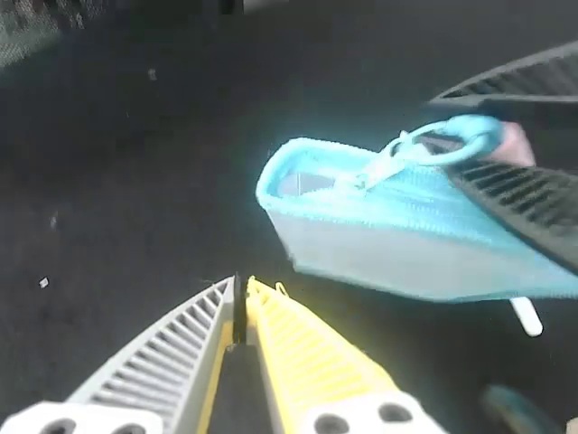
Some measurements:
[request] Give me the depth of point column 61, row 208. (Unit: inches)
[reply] About 16.5 in.
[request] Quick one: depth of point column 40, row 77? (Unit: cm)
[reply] Roughly 50.2 cm from the viewpoint.
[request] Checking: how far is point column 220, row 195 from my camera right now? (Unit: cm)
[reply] Somewhere near 40.3 cm.
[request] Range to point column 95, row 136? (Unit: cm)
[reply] The depth is 45.3 cm.
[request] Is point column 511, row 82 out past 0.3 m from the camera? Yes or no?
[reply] no
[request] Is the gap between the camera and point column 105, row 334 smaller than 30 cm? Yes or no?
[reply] no
